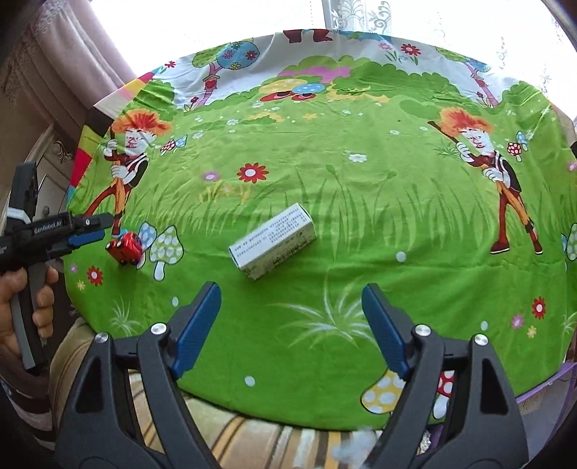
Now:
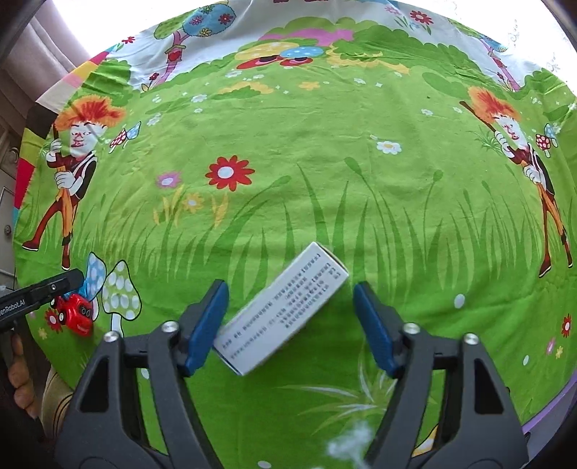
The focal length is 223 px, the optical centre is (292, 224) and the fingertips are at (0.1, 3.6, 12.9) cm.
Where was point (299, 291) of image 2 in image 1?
[283, 224]
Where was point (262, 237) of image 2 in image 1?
[270, 210]
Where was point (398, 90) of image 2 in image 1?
[374, 117]
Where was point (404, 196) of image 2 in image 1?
[363, 188]
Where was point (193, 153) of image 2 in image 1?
[228, 160]
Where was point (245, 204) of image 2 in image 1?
[261, 191]
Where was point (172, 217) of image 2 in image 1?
[213, 198]
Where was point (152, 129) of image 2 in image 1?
[196, 141]
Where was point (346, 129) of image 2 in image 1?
[329, 147]
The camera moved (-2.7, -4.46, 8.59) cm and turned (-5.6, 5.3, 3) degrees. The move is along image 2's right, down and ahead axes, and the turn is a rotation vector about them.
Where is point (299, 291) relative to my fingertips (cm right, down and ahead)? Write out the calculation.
Same point in image 1: (283, 224)
Lens distortion: small
With the camera's turn undone = (283, 224) rotated by (5.6, -5.3, -3) degrees = (262, 203)
Shift in y = 203 - 291 = -88 px
Pixels from centre = 203 - 224 = -21 px
Depth = (focal length * move down - pixels from centre * move ahead) / shift = (223 * (-4.46) - (-21) * 8.59) / (-88) = (-994.58 - (-180.39)) / (-88) = -814.19 / (-88) = 9.3 cm
Right of the camera = (x - centre x) * depth / focal length = (299 - 292) * 9.3 / 223 = 0.3 cm
Down from the camera = (y - centre y) * depth / focal length = (291 - 224) * 9.3 / 223 = 2.8 cm
From the fingertips = (right, down, depth) - fingertips = (0.3, 2.8, 9.3) - (0.1, 3.6, 12.9) = (0.2, -0.8, -3.6) cm
If I closed now, would that point be between the fingertips? maybe
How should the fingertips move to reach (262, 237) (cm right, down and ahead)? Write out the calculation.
Same point in image 1: (270, 210)
Lens distortion: small
With the camera's turn undone = (270, 210) rotated by (5.6, -5.3, -3) degrees = (247, 189)
Shift in y = 189 - 237 = -48 px
Pixels from centre = 189 - 224 = -35 px
Depth = (focal length * move down - pixels from centre * move ahead) / shift = (223 * (-4.46) - (-35) * 8.59) / (-48) = (-994.58 - (-300.65)) / (-48) = -693.93 / (-48) = 14.5 cm
Right of the camera = (x - centre x) * depth / focal length = (262 - 292) * 14.5 / 223 = -2.0 cm
Down from the camera = (y - centre y) * depth / focal length = (237 - 224) * 14.5 / 223 = 0.8 cm
From the fingertips = (right, down, depth) - fingertips = (-2.0, 0.8, 14.5) - (0.1, 3.6, 12.9) = (-2.1, -2.8, 1.6) cm
If I closed now, would that point be between the fingertips? no
